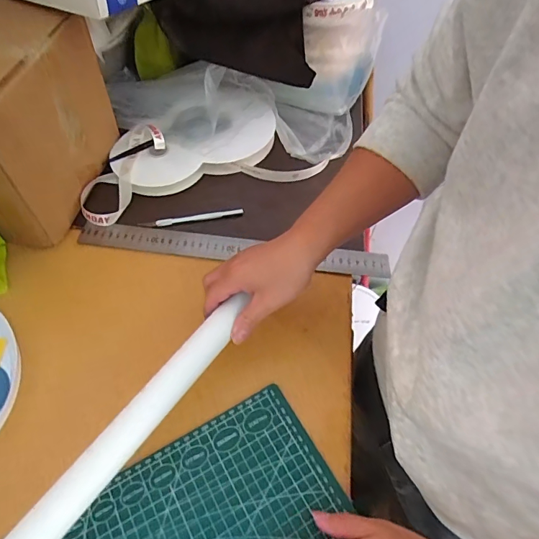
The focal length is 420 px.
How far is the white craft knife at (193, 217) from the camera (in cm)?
57.2
